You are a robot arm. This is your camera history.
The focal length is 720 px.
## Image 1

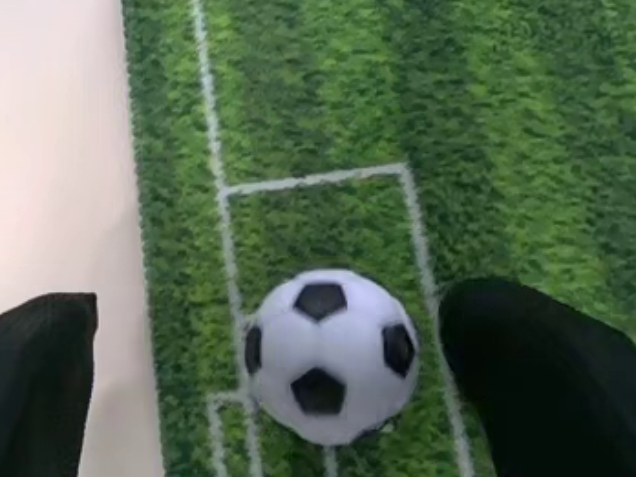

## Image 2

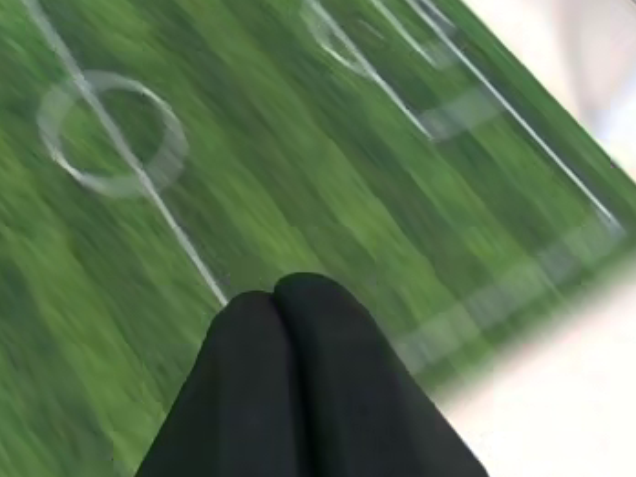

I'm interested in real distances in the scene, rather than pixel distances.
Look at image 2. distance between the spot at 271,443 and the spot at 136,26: 17 centimetres
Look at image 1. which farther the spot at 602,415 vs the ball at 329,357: the ball at 329,357
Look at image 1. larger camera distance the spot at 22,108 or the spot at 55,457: the spot at 22,108
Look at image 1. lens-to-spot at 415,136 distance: 12 centimetres
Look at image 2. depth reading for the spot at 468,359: 17 centimetres
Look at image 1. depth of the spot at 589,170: 12 centimetres
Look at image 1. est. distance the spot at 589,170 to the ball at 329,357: 5 centimetres
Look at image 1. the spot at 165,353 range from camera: 11 centimetres
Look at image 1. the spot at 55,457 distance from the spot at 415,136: 7 centimetres
